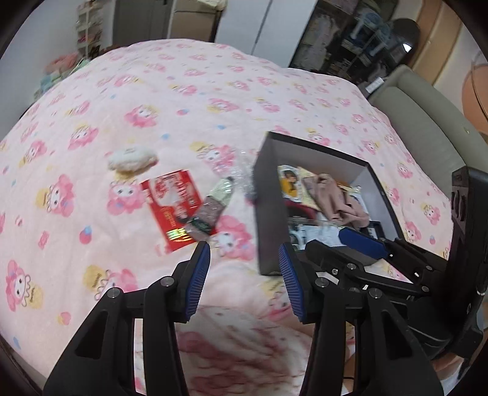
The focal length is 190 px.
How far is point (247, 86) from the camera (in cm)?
62.4
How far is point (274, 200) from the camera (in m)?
0.274
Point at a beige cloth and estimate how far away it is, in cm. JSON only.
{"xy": [339, 201], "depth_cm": 34.5}
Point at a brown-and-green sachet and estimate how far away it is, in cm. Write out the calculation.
Location: (210, 210)
Endpoints: (203, 201), (221, 214)
Span in the image = sqrt((221 - 203)^2 + (214 - 201)^2) = 22 px
Actual span ≈ 3.6 cm
Distance from the camera = focal length * actual span / span in the image = 190 * 3.6 / 22 = 31.1 cm
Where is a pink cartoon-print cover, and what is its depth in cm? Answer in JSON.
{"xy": [152, 100], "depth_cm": 41.7}
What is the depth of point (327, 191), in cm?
35.0
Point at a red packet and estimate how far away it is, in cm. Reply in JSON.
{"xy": [171, 207], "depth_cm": 29.8}
